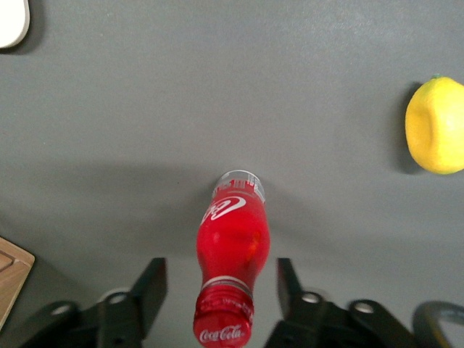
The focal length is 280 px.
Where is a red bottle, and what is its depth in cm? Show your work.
Pixel: (233, 241)
Opposite edges: (198, 258), (265, 260)
Span in pixels = sqrt((265 - 198)^2 + (260 - 258)^2) = 67 px
Actual span: about 4.2 cm
Distance from the camera = focal length * actual span / span in pixels = 280 * 4.2 / 67 = 17.6 cm
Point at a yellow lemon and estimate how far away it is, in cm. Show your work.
Pixel: (436, 108)
Opposite edges: (434, 76), (434, 172)
Span in pixels = 172 - 76 = 96 px
Actual span: about 8.5 cm
Distance from the camera = focal length * actual span / span in pixels = 280 * 8.5 / 96 = 24.8 cm
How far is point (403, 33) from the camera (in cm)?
25.2
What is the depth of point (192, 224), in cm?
30.8
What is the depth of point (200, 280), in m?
0.326
